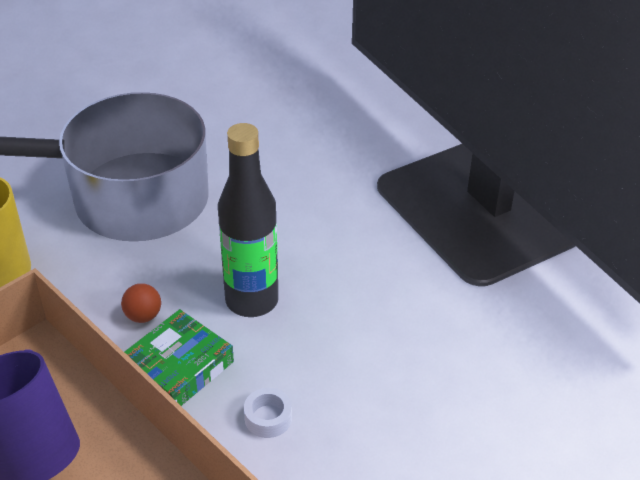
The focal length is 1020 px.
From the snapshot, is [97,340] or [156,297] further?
[156,297]

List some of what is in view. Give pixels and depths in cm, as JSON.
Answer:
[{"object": "pot", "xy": [130, 152], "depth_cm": 131.8}, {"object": "box", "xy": [181, 355], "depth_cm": 104.6}]

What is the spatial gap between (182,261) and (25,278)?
192mm

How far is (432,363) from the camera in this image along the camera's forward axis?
1.077 metres

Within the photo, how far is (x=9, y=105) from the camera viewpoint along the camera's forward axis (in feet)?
4.602

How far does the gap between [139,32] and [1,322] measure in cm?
61.8

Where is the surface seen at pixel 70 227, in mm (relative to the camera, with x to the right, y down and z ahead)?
(-298, -15, 1225)

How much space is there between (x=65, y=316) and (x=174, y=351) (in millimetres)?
119

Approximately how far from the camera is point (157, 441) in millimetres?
999

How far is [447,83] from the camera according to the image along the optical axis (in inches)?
47.16

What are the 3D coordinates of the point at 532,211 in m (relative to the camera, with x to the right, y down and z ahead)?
(0.257, -0.034, 1.238)

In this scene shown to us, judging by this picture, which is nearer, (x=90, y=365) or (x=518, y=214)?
(x=90, y=365)

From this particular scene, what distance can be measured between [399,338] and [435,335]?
0.039 meters

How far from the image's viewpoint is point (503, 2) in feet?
3.449

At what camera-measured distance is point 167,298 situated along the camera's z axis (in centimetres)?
114.2

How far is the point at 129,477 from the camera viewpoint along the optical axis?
96.9 cm

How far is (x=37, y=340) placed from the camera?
3.583 feet

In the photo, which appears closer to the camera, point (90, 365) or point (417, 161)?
point (90, 365)
